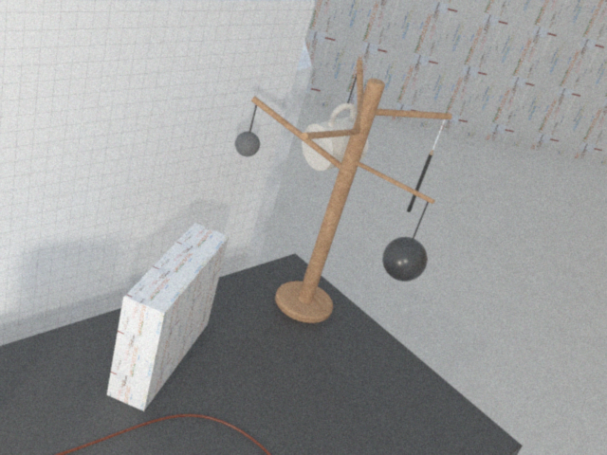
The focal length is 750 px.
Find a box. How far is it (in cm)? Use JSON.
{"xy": [165, 315], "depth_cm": 93.0}
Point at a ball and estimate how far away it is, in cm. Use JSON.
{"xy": [247, 143], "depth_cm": 116.1}
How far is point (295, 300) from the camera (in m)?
1.279
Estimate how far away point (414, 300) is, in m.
2.647
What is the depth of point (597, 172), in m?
4.176
